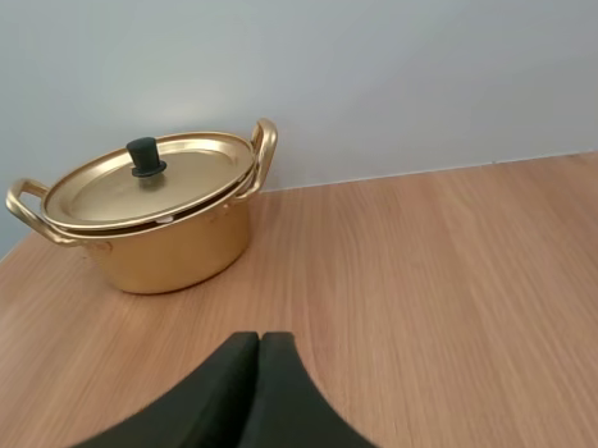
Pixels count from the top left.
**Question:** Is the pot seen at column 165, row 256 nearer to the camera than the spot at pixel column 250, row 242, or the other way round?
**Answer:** the pot seen at column 165, row 256

